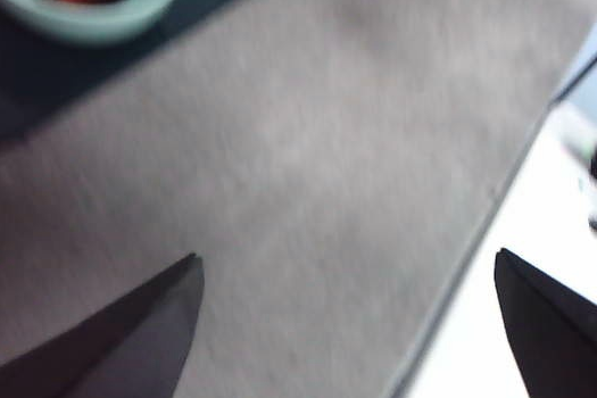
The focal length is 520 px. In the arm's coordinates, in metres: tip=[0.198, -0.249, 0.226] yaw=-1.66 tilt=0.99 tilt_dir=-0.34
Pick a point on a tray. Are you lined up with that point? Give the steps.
Tray: pixel (32, 75)
Where the gripper would land, going straight down: (219, 389)
Error right in the picture ~ -0.137 m
Error up in the picture ~ 0.160 m
Picture right, in the arm's axes = (cos(yaw), sin(yaw)) = (cos(-1.66), sin(-1.66)) = (-0.089, -0.996)
Picture up, in the arm's axes = (-sin(yaw), cos(yaw)) = (0.996, -0.089)
Move = error right * picture right + error up * picture up = -0.137 * (-0.089, -0.996) + 0.160 * (0.996, -0.089) = (0.172, 0.122) m
New position = tip + move = (0.198, -0.249) + (0.172, 0.122) = (0.370, -0.127) m
Length of the move = sqrt(0.172**2 + 0.122**2) = 0.211 m
Lined up (within 0.02 m)? 0.211 >= 0.02, so no
